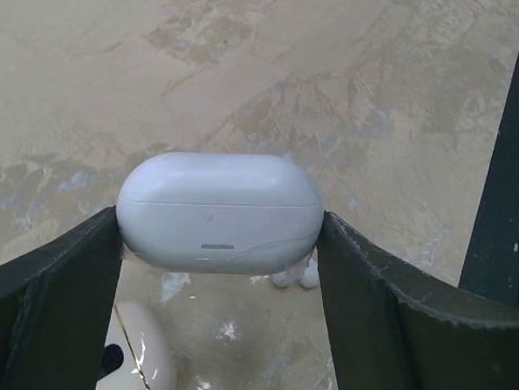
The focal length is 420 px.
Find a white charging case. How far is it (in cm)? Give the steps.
Pixel: (208, 213)
Endpoints: (116, 210), (322, 217)
Size in the image = √((322 − 116)² + (217 − 210)²) = 206 px
Real size ≈ 6.5 cm
Depth = focal length × real size ÷ size in the image = 420 × 6.5 ÷ 206 = 13.3 cm
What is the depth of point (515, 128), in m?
0.302
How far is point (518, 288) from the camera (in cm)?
22.9
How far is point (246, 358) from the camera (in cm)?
21.1
